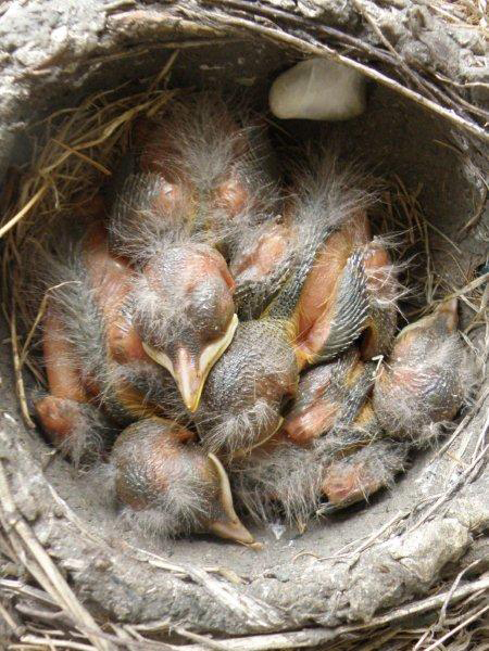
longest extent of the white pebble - 0.8 in.
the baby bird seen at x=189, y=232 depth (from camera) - 8.9 in.
